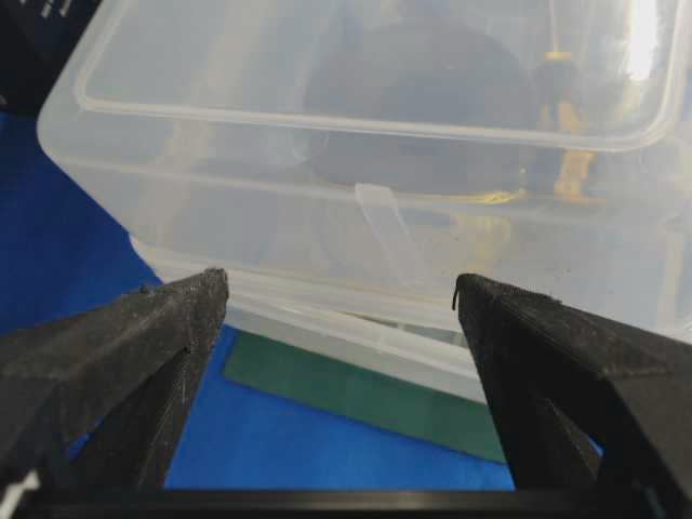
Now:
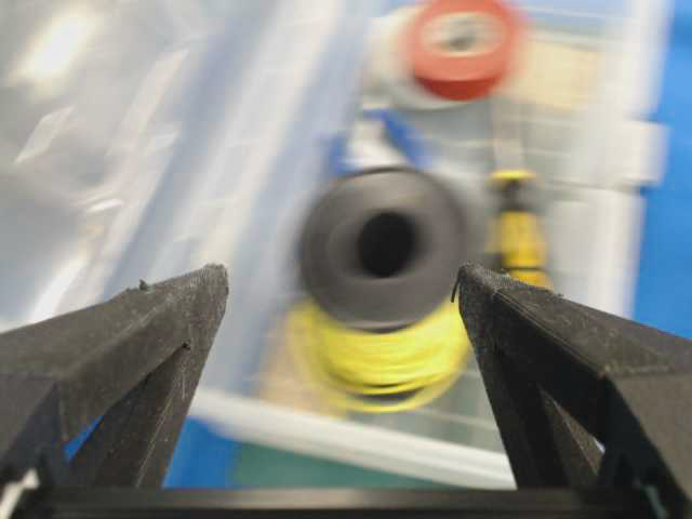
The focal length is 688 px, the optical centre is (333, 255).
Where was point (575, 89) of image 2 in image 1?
out of view
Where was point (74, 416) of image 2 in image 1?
on the gripper
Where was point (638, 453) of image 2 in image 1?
on the gripper
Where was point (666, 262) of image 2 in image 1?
out of view
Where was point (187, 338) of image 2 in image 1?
on the gripper
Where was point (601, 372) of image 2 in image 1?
on the gripper
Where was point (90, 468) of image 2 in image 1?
on the gripper
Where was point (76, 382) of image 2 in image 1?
on the gripper
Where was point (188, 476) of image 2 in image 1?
hidden
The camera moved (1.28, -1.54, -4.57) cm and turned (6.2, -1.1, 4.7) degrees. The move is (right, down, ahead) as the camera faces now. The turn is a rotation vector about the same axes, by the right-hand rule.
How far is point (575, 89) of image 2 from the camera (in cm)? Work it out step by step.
Match in image 1: out of view, so can't triangulate
Depth by eye ≈ 42.8 cm
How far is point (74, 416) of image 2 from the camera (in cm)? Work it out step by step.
Match in image 1: it moves with the camera, so can't triangulate
Depth by eye ≈ 9.2 cm
